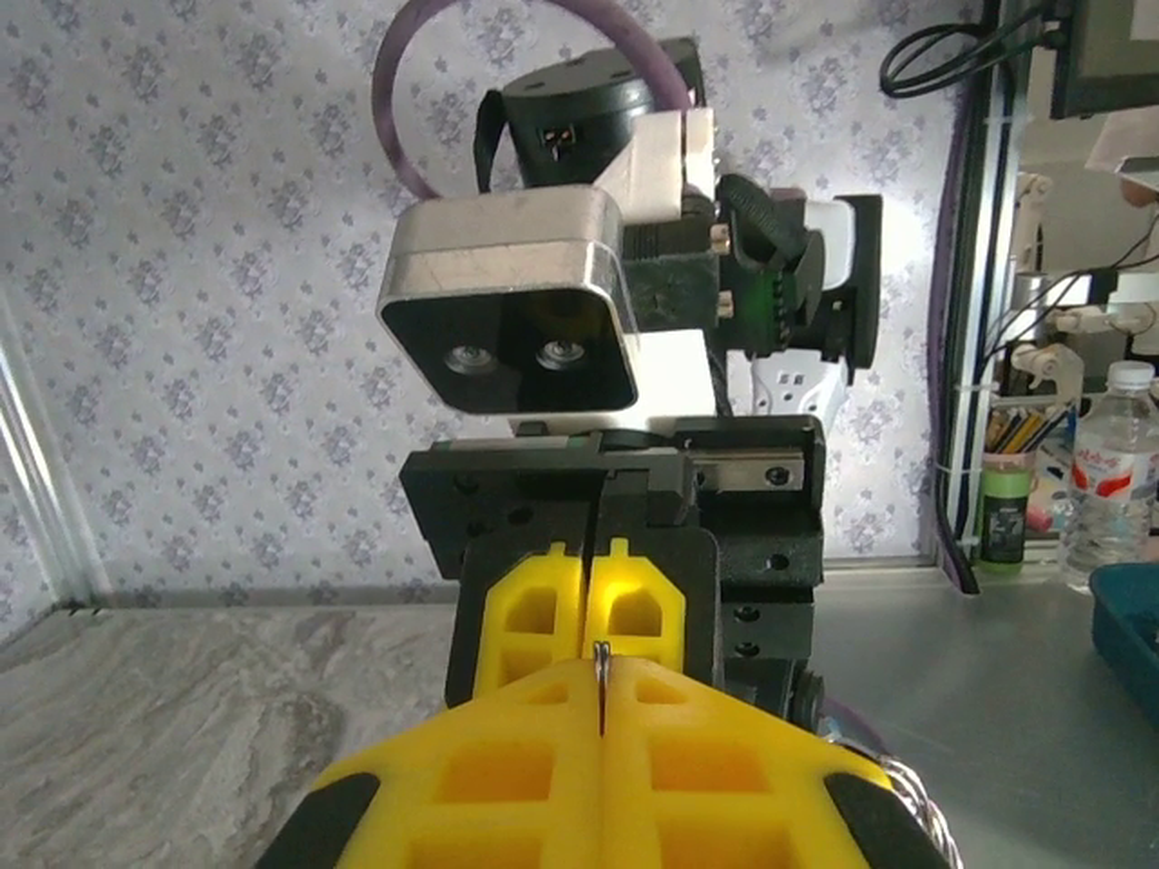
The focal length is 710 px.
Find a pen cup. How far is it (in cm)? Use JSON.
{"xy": [1007, 475], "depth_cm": 71.5}
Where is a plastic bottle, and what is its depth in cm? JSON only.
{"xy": [1116, 442], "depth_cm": 63.4}
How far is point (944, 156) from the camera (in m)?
0.648
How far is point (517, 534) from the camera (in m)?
0.155
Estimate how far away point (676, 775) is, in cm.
7.2
